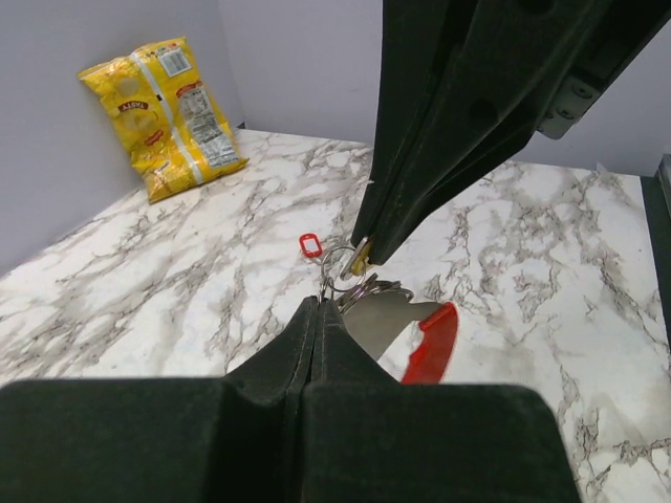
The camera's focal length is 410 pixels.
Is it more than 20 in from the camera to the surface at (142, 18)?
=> Yes.
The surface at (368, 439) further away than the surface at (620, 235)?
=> No.
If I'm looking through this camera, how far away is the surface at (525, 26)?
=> 3.3 in.
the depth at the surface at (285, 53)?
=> 28.9 in.
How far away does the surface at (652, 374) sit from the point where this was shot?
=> 13.0 in.
